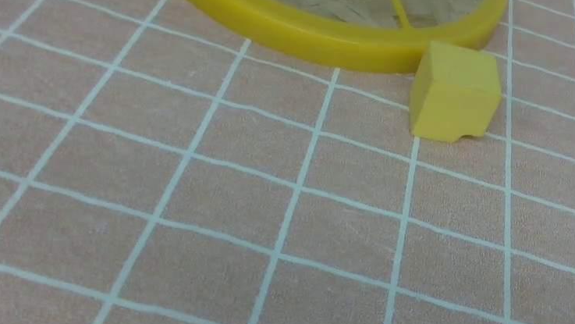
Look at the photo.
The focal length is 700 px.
what is distance of the point at (287, 303) to the camera
[centimetres]
27.0cm.
Quick one: the point at (381, 131) or the point at (140, 315), which is farther out from the camera?
The point at (381, 131).
distance from camera to the point at (20, 313), in centimetres?
24.3cm.
Along the viewing direction, how far away is the point at (271, 197), in centimetres?
31.0cm.
How much distance separates the camera from the point at (380, 291), in centimetres?
28.4cm.
Estimate, in the real 3D scene, the distance from the point at (42, 99) to the point at (20, 313). [centimetres]
11.3cm.
Camera-to-point at (42, 99) range, in centimetres?
32.3cm.
